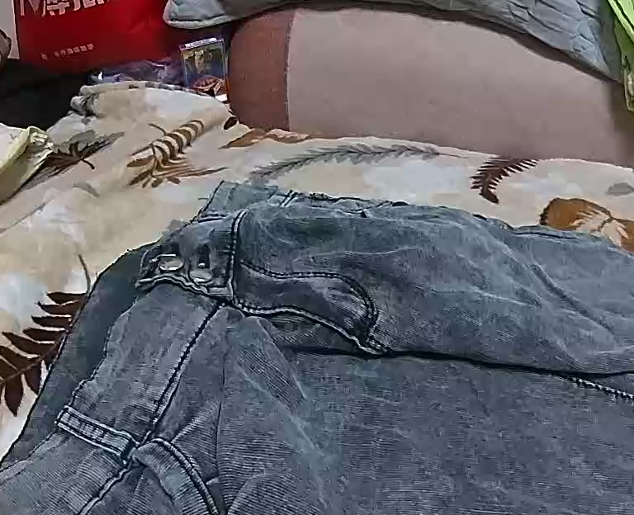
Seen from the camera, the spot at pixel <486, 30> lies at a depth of 58.4 cm.
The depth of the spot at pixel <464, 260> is 30.0 cm.
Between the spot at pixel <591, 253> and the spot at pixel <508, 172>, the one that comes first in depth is the spot at pixel <591, 253>.
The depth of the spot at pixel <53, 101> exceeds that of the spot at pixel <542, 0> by 11.8 cm.
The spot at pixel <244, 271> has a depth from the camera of 31.3 cm.
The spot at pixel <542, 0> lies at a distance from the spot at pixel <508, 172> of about 24.3 cm.
